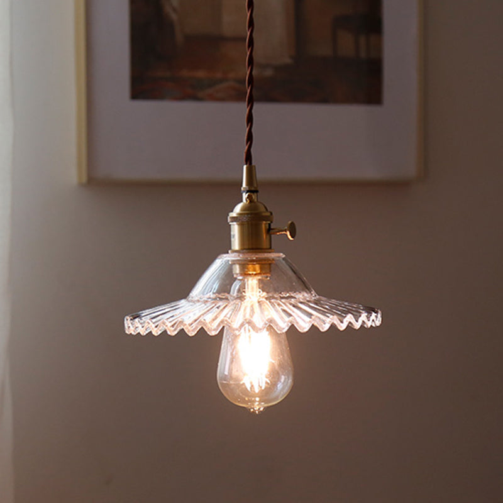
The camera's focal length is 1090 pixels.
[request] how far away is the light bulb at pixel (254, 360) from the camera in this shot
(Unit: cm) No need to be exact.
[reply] 95
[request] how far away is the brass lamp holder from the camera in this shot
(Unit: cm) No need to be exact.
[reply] 94
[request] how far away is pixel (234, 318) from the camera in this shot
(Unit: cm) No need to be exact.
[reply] 87
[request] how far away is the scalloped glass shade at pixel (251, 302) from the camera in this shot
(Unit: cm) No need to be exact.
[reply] 90
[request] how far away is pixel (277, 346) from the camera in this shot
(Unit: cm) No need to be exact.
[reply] 96
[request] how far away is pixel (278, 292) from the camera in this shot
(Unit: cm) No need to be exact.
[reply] 91
